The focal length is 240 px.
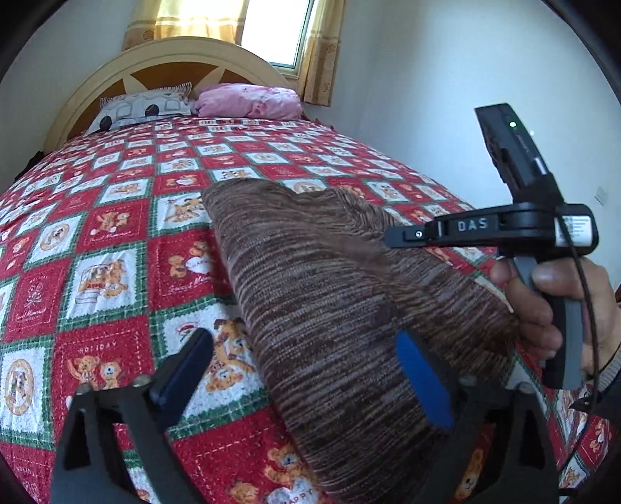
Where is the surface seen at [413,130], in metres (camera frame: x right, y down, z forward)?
(0.787, -0.951, 1.385)

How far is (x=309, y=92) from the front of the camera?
141.2 cm

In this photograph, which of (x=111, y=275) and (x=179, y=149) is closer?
(x=111, y=275)

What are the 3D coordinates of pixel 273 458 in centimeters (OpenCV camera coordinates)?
(-1.7, 10.5, 9.3)

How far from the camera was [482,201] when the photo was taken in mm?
1006

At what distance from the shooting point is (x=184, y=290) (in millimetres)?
174

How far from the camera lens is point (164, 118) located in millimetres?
864

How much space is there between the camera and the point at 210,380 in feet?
0.400

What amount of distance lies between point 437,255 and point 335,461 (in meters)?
0.282

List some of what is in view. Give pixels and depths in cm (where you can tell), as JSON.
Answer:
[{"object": "pink pillow", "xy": [248, 101], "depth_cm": 99.0}, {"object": "white wall", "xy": [466, 77]}, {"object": "cream headboard", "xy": [175, 58]}, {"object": "brown striped knit garment", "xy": [329, 294], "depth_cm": 15.1}, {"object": "patterned pillow", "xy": [143, 109], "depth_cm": 79.6}, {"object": "red teddy-bear quilt", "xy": [117, 240], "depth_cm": 19.6}]

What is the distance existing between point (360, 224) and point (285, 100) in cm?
116.1

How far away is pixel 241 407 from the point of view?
4.50 inches

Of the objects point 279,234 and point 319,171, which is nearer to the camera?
point 279,234

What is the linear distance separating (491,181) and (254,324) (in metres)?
1.386

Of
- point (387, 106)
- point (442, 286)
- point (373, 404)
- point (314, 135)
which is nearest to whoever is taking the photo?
point (373, 404)

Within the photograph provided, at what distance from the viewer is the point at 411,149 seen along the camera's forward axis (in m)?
1.462

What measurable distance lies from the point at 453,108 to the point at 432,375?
63.04 inches

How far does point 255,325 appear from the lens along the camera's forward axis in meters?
0.137
